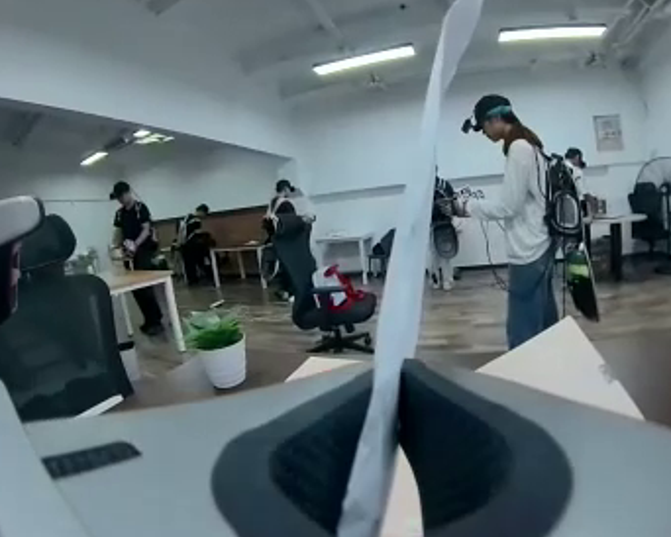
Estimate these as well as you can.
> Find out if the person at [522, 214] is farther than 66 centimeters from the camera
Yep.
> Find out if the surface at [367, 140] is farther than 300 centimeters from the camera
Yep.
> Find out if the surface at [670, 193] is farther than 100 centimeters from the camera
Yep.
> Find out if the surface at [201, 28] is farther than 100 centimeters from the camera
Yep.
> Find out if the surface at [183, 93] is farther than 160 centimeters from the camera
Yep.
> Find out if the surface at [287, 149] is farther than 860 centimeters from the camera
Nope.
